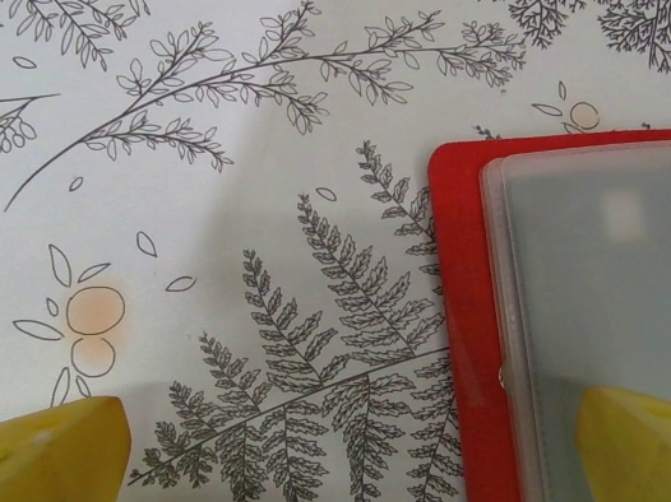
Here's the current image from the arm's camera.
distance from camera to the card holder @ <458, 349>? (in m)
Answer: 0.111 m
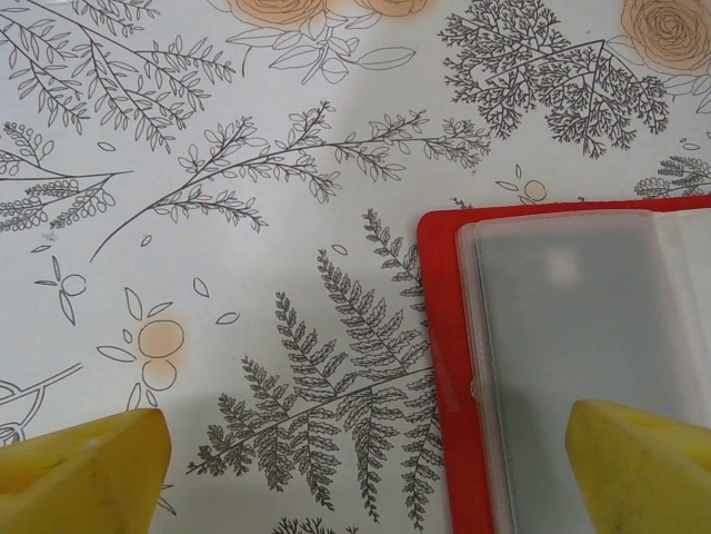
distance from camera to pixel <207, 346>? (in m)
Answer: 0.125 m
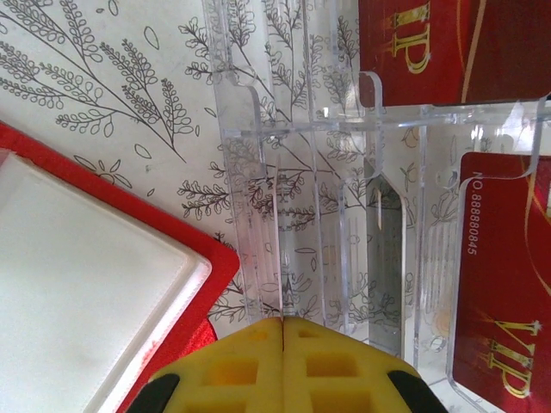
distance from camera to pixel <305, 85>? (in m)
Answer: 0.128 m
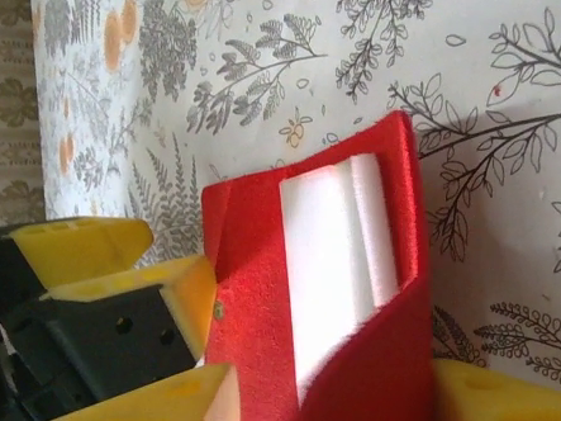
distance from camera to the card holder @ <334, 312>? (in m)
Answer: 0.137 m
